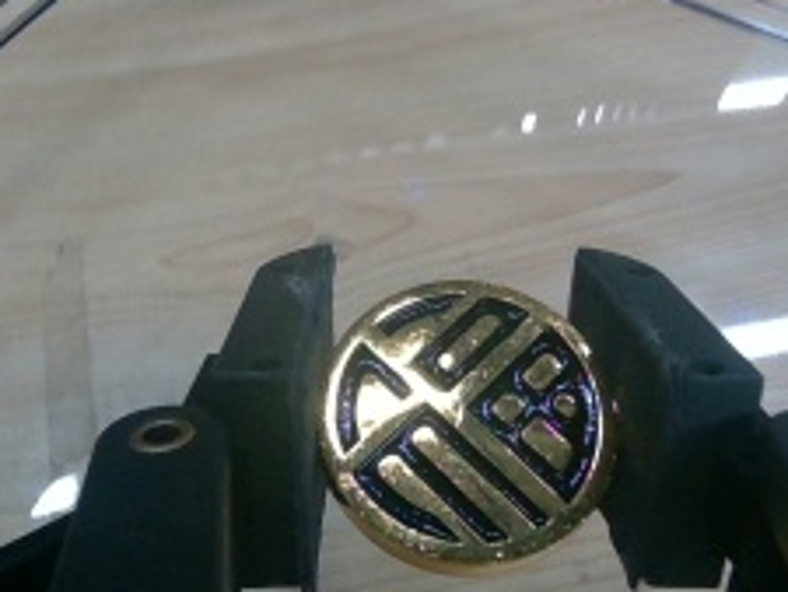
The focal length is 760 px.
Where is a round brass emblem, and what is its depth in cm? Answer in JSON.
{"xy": [467, 443], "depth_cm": 8.8}
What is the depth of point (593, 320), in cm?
9.9
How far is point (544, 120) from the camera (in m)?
0.210
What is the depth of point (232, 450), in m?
0.077
